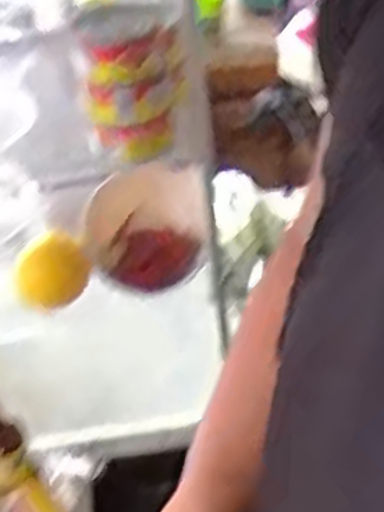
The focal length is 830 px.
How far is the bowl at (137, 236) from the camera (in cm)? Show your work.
Edge pixels: (145, 163), (145, 293)
Actual span ≈ 11.7 cm
Span in the image = 293 - 163 = 130 px
Distance from the camera = focal length × actual span / span in the image = 830 × 11.7 / 130 = 74.7 cm
